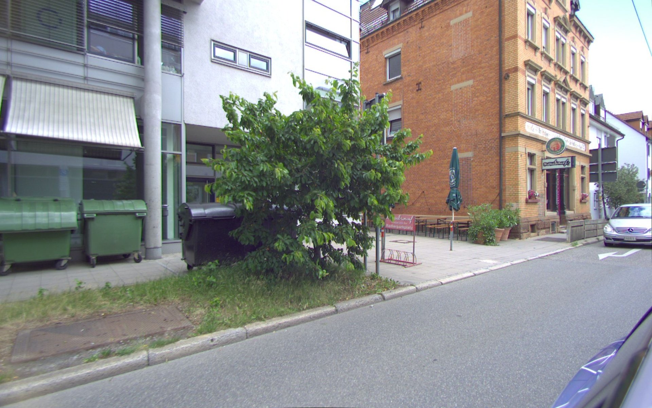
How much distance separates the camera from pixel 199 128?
34.8 ft

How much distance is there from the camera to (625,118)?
41.0 m

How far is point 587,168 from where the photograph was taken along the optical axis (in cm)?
2070

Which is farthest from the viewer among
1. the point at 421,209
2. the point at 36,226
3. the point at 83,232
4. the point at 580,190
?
the point at 580,190

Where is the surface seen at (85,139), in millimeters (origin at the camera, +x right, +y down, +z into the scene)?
(-4968, -1228, 7091)

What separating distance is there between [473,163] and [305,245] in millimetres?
12852

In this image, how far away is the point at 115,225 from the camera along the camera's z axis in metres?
7.70

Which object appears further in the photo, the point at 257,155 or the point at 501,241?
the point at 501,241

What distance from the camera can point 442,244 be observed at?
474 inches

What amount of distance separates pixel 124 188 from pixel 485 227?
544 inches

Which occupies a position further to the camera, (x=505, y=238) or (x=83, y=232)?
(x=505, y=238)

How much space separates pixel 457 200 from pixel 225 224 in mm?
10750

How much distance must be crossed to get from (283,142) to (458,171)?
1109cm

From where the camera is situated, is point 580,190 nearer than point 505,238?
No

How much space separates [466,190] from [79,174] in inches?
547

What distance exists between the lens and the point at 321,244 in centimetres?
573

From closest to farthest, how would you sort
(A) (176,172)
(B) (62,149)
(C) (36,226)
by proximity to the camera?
(C) (36,226) < (B) (62,149) < (A) (176,172)

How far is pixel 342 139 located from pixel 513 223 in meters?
11.5

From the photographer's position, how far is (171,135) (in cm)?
999

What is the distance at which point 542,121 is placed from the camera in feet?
51.8

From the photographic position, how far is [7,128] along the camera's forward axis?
20.9 ft

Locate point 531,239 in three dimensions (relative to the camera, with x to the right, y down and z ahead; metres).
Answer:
(8.57, 1.53, 13.75)

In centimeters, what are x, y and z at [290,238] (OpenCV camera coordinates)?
(-47, 56, 514)
